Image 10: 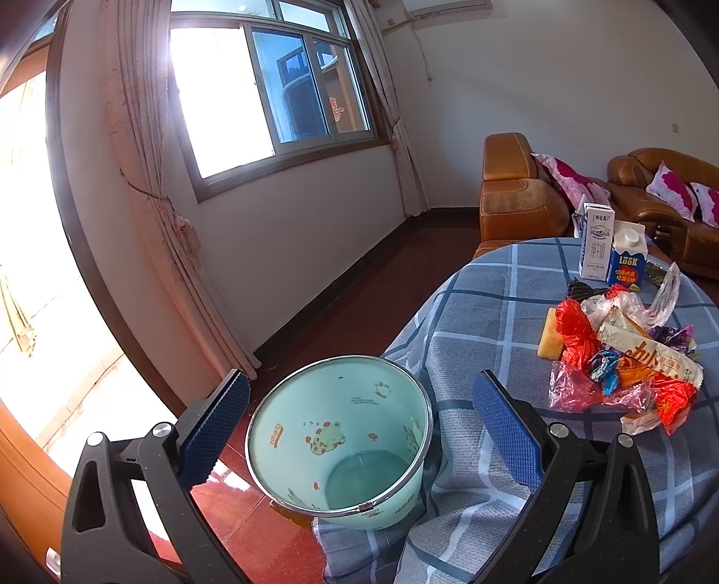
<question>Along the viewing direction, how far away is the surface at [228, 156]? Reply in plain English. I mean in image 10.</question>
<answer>I'd say 112 centimetres.</answer>
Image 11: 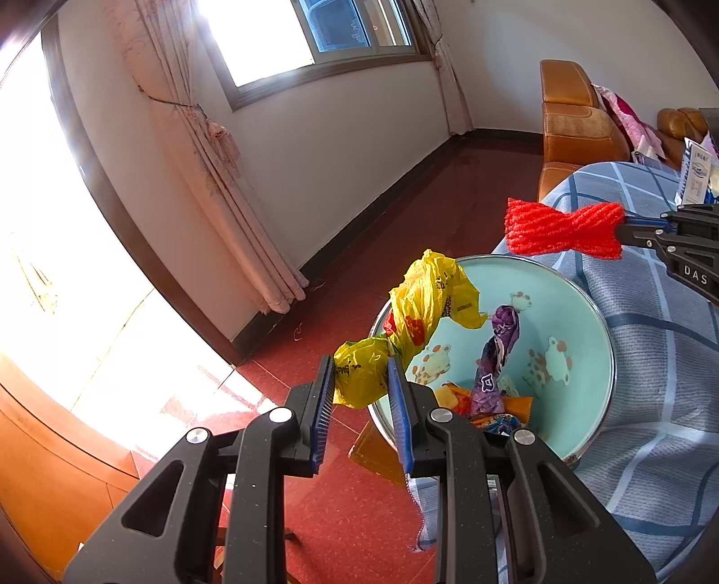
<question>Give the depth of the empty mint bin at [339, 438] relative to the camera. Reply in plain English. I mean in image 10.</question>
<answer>About 44 centimetres.</answer>
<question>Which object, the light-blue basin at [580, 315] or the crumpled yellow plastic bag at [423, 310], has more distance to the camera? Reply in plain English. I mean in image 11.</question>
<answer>The light-blue basin is more distant.</answer>
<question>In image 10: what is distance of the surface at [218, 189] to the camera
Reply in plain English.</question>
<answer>I'd estimate 104 centimetres.</answer>
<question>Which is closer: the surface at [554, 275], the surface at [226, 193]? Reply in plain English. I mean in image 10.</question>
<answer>The surface at [554, 275] is in front.</answer>
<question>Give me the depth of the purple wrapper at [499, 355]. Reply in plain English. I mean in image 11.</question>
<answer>Approximately 29 centimetres.</answer>
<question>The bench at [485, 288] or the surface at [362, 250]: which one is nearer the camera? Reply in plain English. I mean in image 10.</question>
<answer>It looks like the bench at [485, 288] is nearer.</answer>
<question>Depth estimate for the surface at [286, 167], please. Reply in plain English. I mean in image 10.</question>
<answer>That's 137 centimetres.</answer>
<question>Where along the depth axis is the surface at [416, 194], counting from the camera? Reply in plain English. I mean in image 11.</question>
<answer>Maybe 174 centimetres.</answer>
